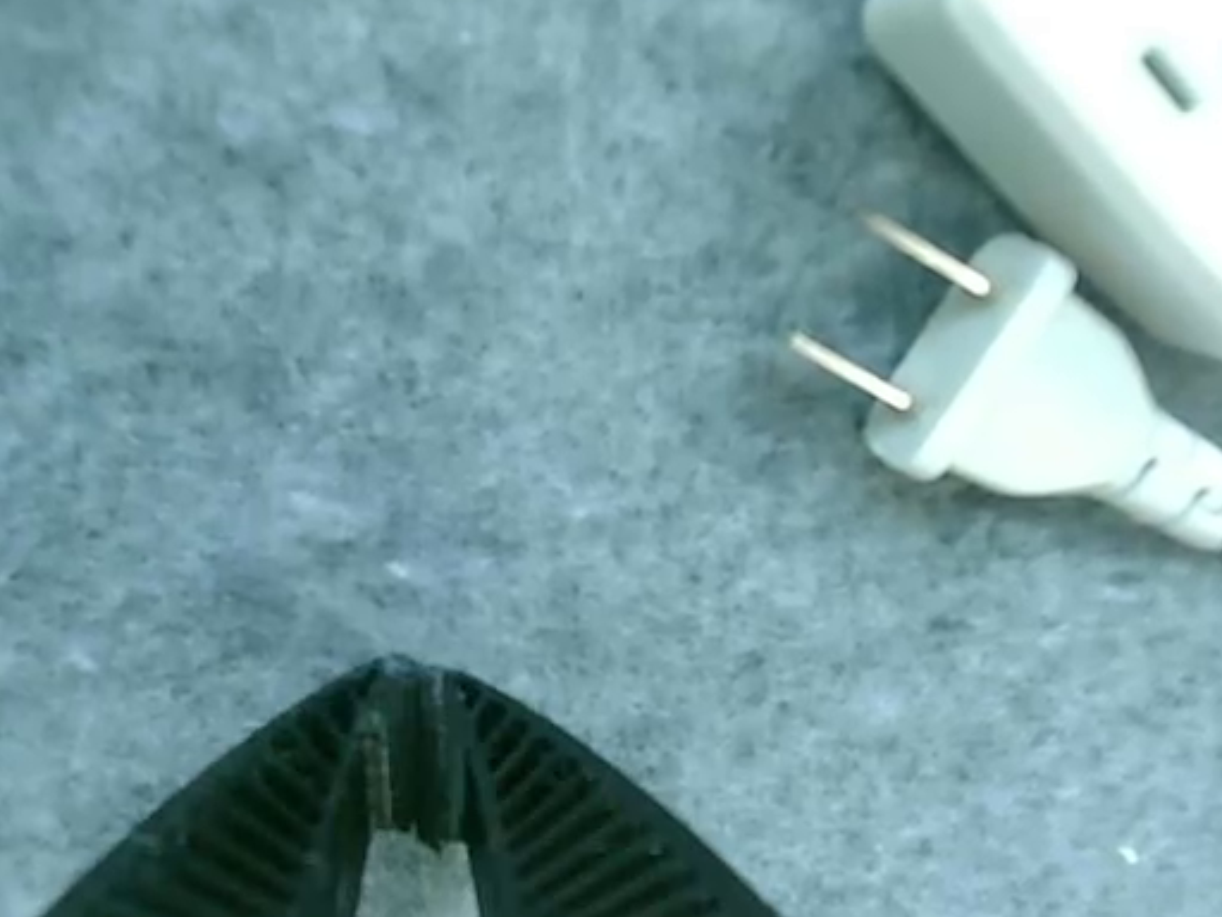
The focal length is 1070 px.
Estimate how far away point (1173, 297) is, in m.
0.10
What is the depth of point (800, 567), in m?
0.12
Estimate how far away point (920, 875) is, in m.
0.13
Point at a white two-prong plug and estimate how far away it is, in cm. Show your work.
Location: (1020, 397)
Opposite edges: (1003, 492), (1060, 256)
Size in pixels = √((1060 - 1003)² + (492 - 256)²) = 243 px
Physical size ≈ 2.3 cm
Distance = focal length · physical size / size in pixels = 1070 · 2.3 / 243 = 10.1 cm
